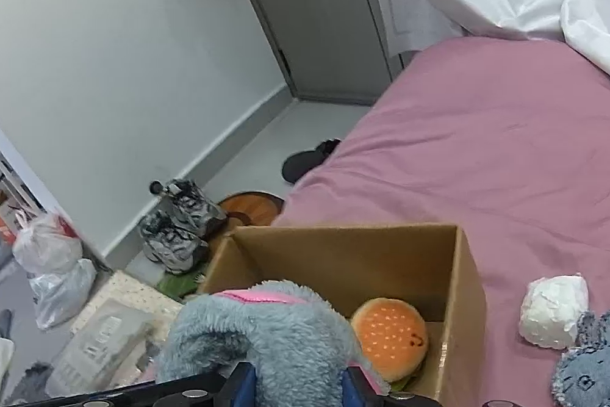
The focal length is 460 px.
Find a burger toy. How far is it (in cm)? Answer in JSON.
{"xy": [388, 337], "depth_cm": 26.7}
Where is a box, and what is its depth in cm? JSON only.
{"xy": [464, 301], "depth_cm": 21.7}
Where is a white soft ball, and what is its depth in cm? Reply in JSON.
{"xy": [553, 311], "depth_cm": 24.3}
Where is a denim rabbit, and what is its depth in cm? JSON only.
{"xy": [601, 378], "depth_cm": 21.3}
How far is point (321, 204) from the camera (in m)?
0.432
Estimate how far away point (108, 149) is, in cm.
121.5
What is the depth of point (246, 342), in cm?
14.2
